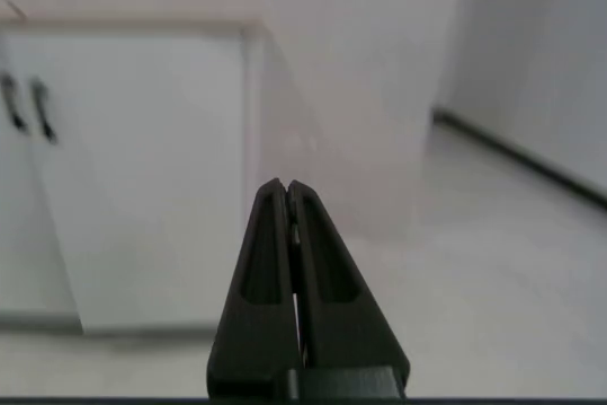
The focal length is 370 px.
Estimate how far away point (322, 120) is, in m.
1.280
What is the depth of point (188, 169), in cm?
72.0
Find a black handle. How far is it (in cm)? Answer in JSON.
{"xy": [8, 85], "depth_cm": 66.7}
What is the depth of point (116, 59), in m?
0.638
